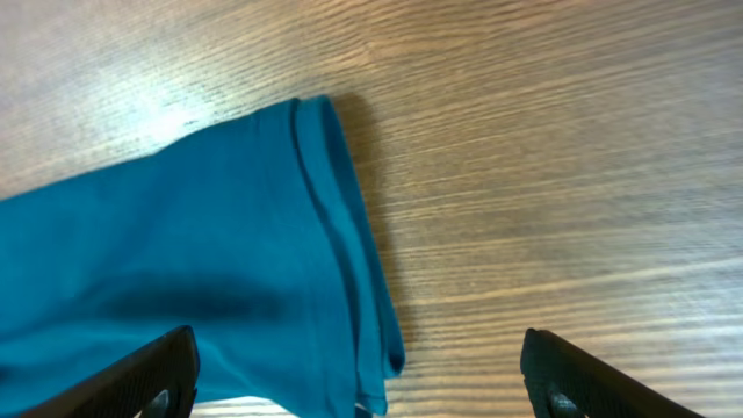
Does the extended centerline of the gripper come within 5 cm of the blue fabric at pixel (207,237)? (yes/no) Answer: No
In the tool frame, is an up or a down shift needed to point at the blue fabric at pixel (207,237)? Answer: Down
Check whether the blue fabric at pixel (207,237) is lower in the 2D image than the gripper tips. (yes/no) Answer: No
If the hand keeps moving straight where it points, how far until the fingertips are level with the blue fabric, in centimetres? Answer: 11.6 cm
